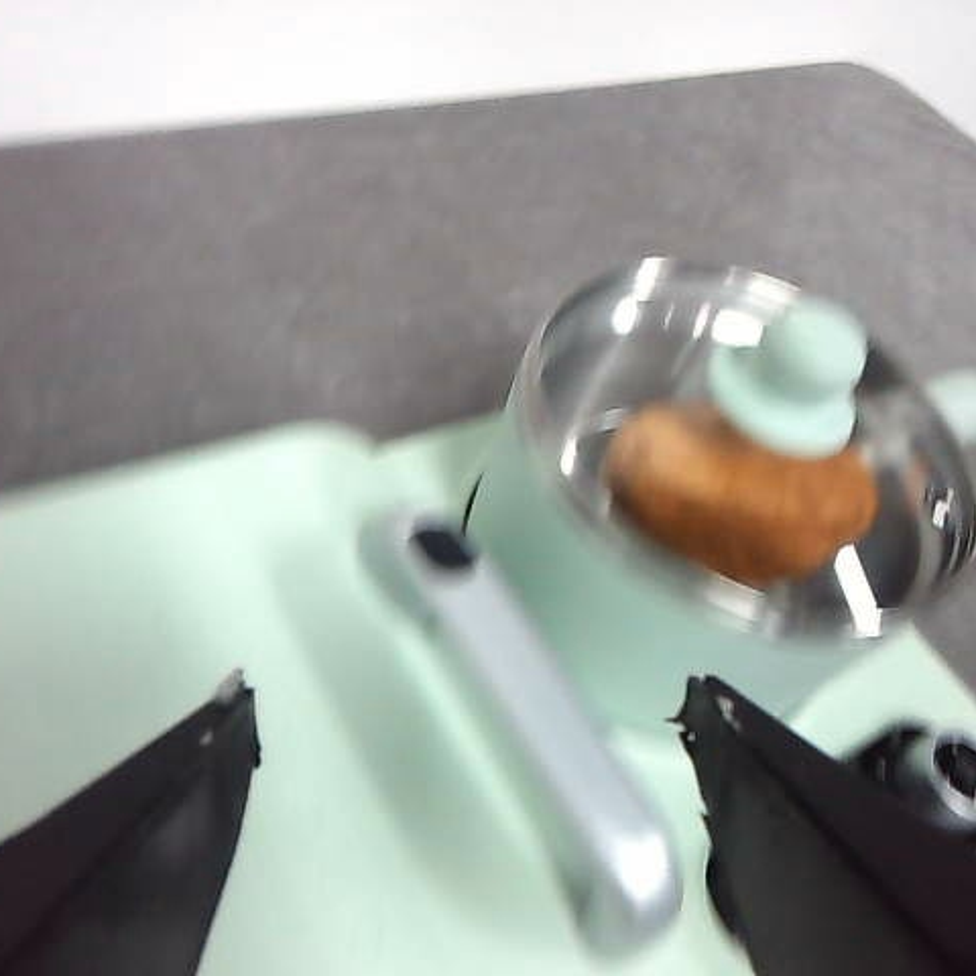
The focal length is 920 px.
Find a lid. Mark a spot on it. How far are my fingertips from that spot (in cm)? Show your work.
Where the fingertips would meet: pixel (481, 710), depth ~ 12.3 cm
Lid: pixel (800, 397), depth ~ 27.9 cm
Forward = object depth - fingertip depth = 27.9 - 12.3 = 15.6 cm
Right of the fingertips ~ 9.7 cm
Down from the fingertips ~ -5.7 cm
Total distance = sqrt(forward**2 + right**2 + down**2) = sqrt(15.6**2 + 9.7**2 + (-5.7)**2) = 19.2 cm
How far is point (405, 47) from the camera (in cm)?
62.4
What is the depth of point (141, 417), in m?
0.42
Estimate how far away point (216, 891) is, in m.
0.11
